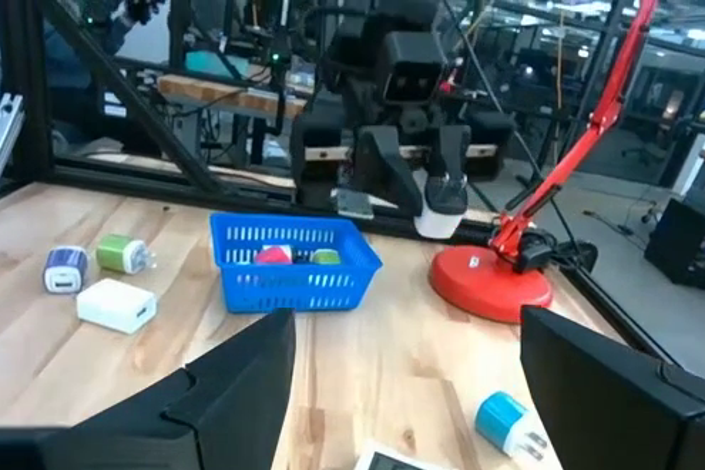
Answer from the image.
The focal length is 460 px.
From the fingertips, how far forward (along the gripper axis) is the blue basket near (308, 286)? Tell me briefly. 11.6 inches forward.
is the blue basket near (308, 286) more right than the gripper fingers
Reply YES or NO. NO
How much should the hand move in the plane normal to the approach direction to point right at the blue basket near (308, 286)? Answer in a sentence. Go 2.8 inches left and 4.9 inches down.
